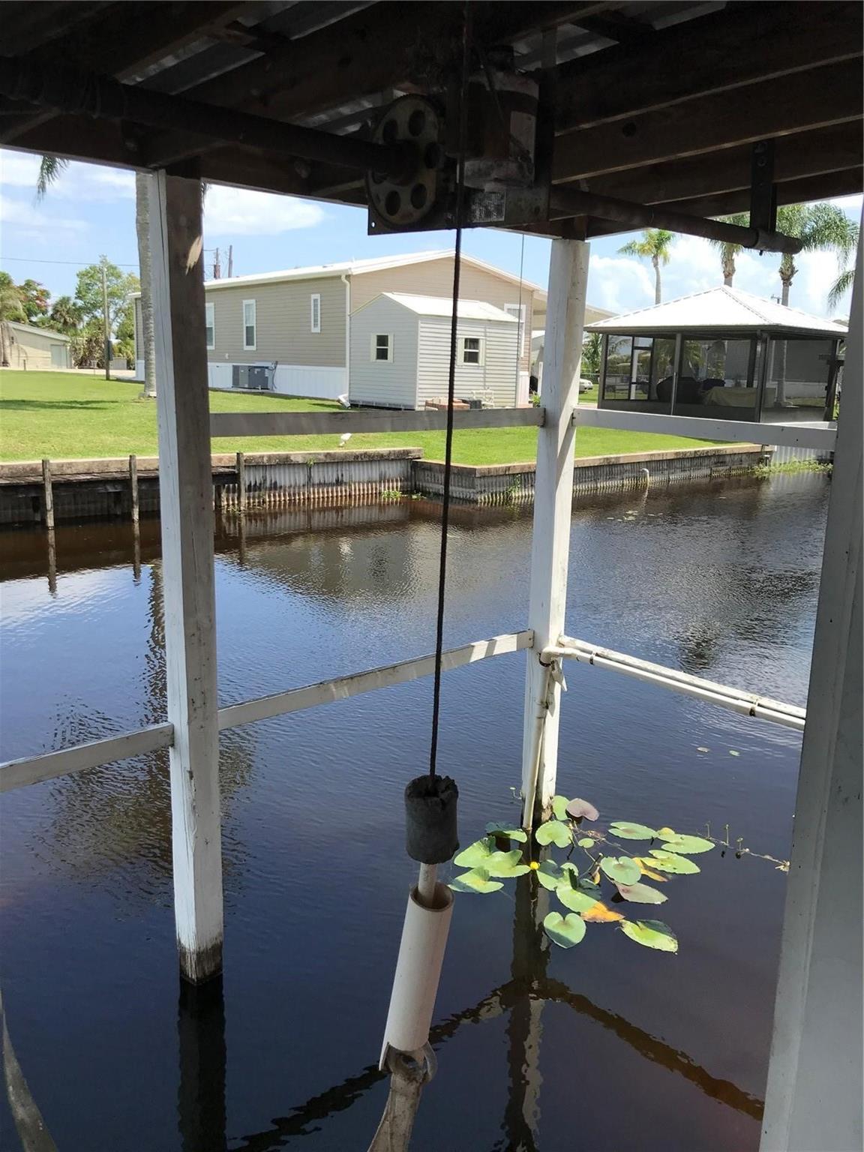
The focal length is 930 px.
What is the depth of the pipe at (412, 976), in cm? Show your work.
Opposite edges: (436, 882), (406, 1053)
Real size ≈ 25.1 cm
Size in the image = √((436 − 406)² + (1053 − 882)²) = 174 px
Distance = focal length × real size ÷ size in the image = 930 × 25.1 ÷ 174 = 134.2 cm
